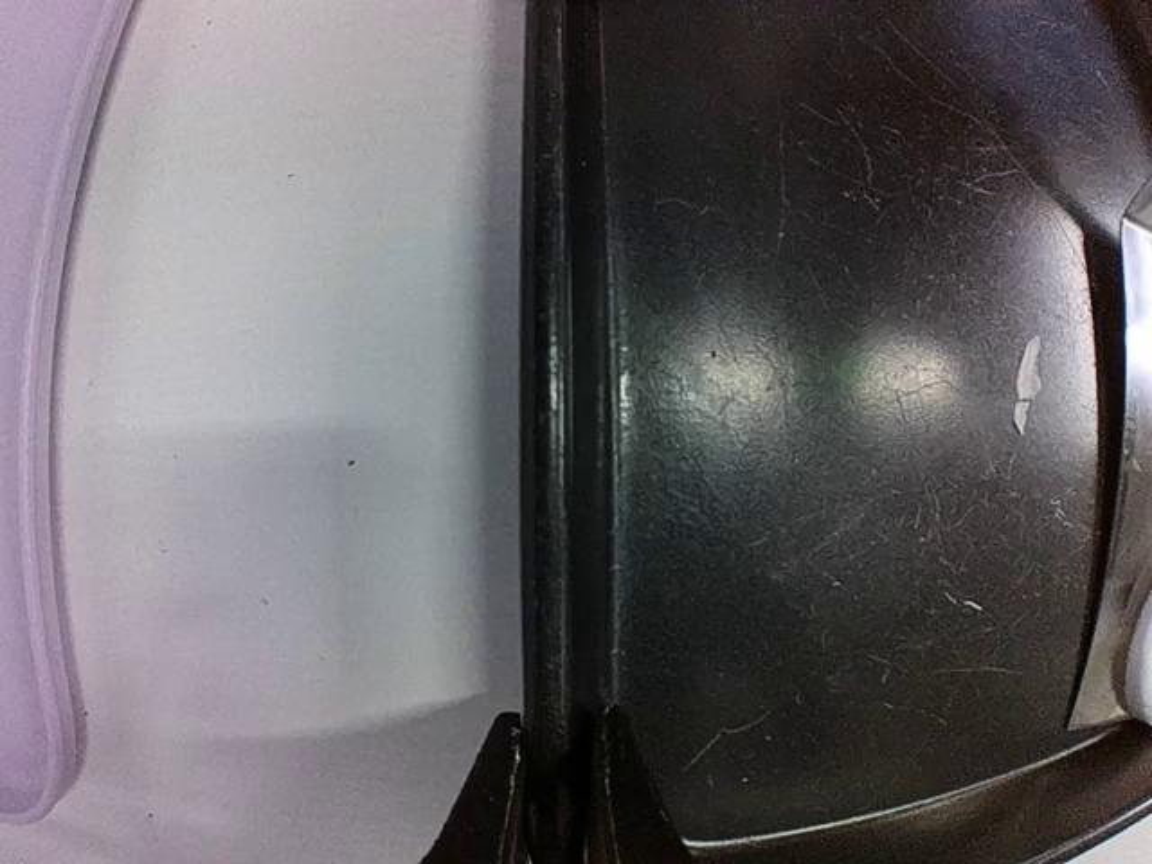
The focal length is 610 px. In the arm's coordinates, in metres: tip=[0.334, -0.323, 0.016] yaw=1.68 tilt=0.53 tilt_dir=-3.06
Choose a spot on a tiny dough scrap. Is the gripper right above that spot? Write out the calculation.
Tiny dough scrap: pixel (1026, 387)
Going straight down, the gripper lands at: (556, 738)
Gap right in the image: about 0.107 m
Gap up in the image: about 0.062 m
Image right, in the arm's axes = (cos(yaw), sin(yaw)) = (cos(1.68), sin(1.68)) = (-0.109, 0.994)
Image up, in the arm's axes = (-sin(yaw), cos(yaw)) = (-0.994, -0.109)
Move = gap right * image right + gap up * image up = 0.107 * (-0.109, 0.994) + 0.062 * (-0.994, -0.109) = (-0.073, 0.100) m
Goal = tip + move = (0.334, -0.323) + (-0.073, 0.100) = (0.261, -0.223) m
Length of the move = sqrt((-0.073)^2 + 0.100^2) = 0.124 m
Lined up (within 0.02 m)? 0.124 >= 0.02, so no
